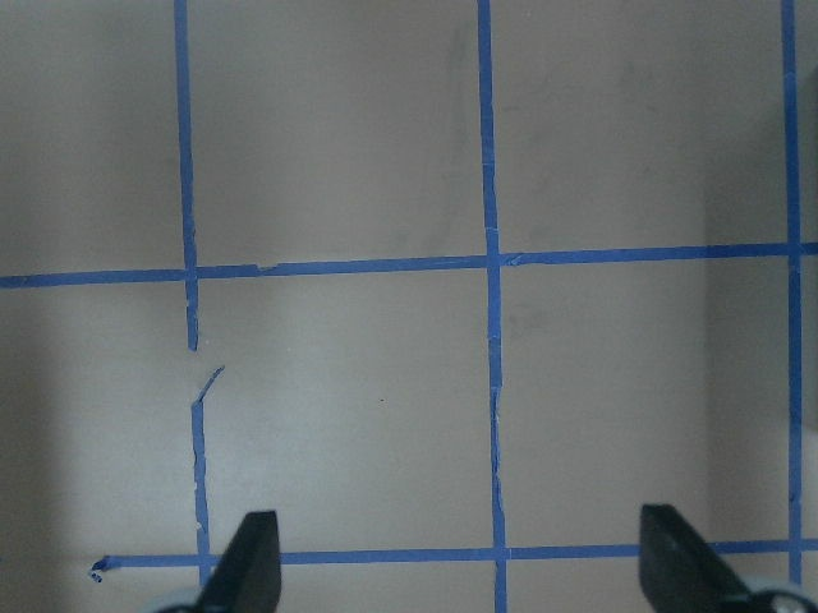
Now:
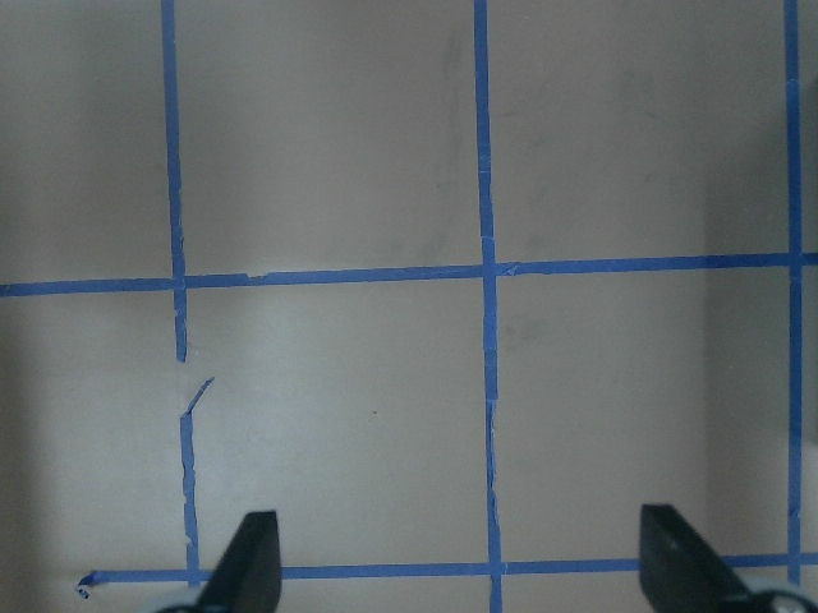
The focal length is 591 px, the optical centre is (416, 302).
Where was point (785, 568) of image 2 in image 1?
[786, 555]
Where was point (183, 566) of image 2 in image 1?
[194, 551]
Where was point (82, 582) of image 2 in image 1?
[95, 567]
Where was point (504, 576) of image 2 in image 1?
[508, 561]
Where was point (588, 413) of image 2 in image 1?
[591, 400]
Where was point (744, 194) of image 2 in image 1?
[743, 185]
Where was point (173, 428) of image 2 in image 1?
[184, 415]
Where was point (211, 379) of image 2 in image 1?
[222, 368]
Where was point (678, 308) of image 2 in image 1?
[678, 297]
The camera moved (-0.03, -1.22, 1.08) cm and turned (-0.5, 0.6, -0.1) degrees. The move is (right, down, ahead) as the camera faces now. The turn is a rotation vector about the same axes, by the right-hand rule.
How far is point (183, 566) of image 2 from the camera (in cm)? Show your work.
Match in image 1: (194, 551)
Lens distortion: small
Without the rotation = (194, 551) rotated by (0.5, -0.6, 0.1) degrees = (187, 546)
Shift in y = 546 - 566 = -20 px
Pixels from centre = 546 - 302 = 244 px
Depth = (focal length * move down - pixels from centre * move ahead) / shift = (591 * (-1.22) - 244 * 1.08) / (-20) = (-721.02 - 263.52) / (-20) = -984.54 / (-20) = 49.2 cm
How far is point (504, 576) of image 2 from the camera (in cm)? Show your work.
Match in image 1: (508, 561)
Lens distortion: small
Without the rotation = (508, 561) rotated by (0.5, -0.6, 0.1) degrees = (501, 555)
Shift in y = 555 - 576 = -21 px
Pixels from centre = 555 - 302 = 253 px
Depth = (focal length * move down - pixels from centre * move ahead) / shift = (591 * (-1.22) - 253 * 1.08) / (-21) = (-721.02 - 273.24) / (-21) = -994.26 / (-21) = 47.3 cm
